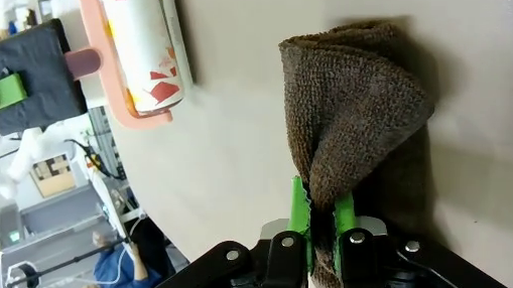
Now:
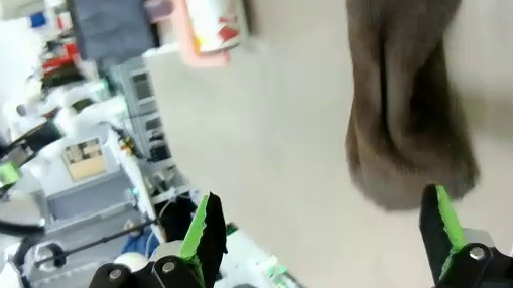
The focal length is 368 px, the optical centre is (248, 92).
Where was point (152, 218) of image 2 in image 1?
[123, 235]
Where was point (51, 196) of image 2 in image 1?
[24, 210]
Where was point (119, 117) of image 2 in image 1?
[84, 134]
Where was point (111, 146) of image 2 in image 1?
[79, 162]
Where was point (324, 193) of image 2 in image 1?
hidden
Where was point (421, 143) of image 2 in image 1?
hidden
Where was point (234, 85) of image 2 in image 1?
[182, 133]
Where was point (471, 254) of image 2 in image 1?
on the gripper
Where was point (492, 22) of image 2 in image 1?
[501, 117]
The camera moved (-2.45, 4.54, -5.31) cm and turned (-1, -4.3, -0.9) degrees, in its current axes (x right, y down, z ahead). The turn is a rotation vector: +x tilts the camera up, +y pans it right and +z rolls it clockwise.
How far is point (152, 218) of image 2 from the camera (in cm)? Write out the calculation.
Match in image 1: (123, 235)
Lens distortion: too large to triangulate
Depth ≈ 219.1 cm
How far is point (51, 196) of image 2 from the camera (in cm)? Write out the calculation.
Match in image 1: (24, 210)
Lens distortion: too large to triangulate
Depth ≈ 520.1 cm
